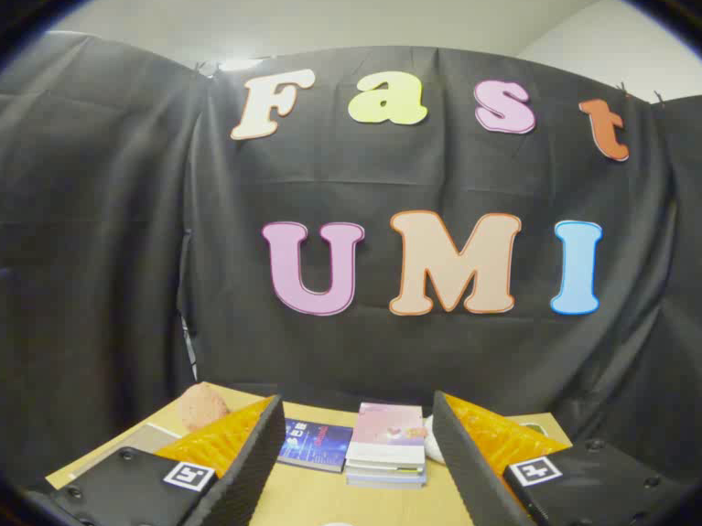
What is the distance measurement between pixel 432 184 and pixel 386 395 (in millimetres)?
727

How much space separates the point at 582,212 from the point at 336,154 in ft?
2.50

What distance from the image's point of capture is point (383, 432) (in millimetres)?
550

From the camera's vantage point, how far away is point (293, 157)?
0.86 metres

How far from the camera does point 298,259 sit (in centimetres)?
87.3

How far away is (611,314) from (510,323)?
353 mm

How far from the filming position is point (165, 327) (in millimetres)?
866

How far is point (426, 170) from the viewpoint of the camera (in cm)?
78.4

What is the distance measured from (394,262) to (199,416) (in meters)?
0.70

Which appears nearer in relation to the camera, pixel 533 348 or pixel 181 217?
pixel 533 348

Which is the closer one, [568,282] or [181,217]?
[568,282]

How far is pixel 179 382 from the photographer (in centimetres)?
88.6

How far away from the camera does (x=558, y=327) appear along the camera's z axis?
2.334 feet

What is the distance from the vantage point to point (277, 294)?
2.927 feet

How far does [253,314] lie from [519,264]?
816 mm

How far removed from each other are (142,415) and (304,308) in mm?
770

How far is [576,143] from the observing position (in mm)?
671

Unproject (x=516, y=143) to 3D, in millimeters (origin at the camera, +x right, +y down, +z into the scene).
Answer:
(481, -419, 726)

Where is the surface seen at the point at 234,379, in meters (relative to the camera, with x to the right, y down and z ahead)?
(-0.417, 0.462, 0.931)

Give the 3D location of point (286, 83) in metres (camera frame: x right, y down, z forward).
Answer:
(-0.234, -0.728, 0.860)

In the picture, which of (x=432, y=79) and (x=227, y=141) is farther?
(x=227, y=141)
